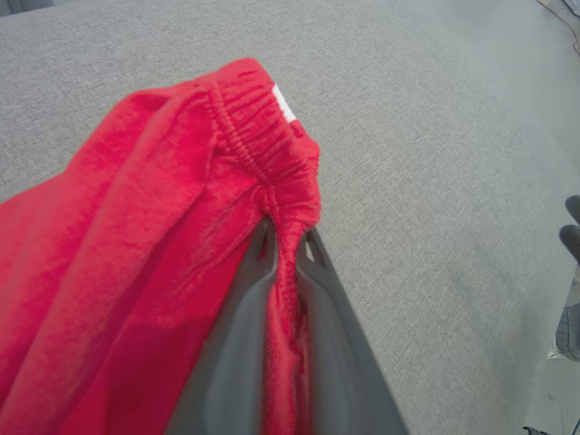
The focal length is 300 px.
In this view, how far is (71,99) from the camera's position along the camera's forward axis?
0.147m

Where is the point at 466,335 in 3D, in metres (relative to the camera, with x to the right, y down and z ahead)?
(0.116, 0.078, 0.199)

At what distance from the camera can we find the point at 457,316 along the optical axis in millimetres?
202

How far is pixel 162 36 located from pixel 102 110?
0.233 ft

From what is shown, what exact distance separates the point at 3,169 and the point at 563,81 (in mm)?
1961

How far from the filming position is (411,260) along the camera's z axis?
0.199 m

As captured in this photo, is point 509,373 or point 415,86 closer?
point 509,373

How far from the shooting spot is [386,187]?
212mm

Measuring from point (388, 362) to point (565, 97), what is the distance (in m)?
1.733

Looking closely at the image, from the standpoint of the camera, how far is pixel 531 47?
1.384 metres

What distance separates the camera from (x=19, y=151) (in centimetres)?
12.9

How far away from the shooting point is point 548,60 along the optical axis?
1383mm

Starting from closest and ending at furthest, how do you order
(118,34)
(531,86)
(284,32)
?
(118,34) → (284,32) → (531,86)

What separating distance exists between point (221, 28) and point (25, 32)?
11.9 centimetres

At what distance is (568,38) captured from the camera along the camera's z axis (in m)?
1.555

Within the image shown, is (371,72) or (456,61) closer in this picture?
(371,72)

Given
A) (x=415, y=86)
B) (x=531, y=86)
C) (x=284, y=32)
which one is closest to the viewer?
(x=284, y=32)

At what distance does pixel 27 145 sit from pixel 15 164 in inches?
0.43

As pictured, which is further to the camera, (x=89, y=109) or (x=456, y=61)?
(x=456, y=61)

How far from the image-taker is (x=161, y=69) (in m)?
0.173

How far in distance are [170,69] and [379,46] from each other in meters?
0.209

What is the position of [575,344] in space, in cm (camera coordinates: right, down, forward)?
(56.1, 25.1, 58.0)

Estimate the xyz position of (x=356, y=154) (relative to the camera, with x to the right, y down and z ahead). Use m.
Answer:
(0.046, -0.045, 0.209)
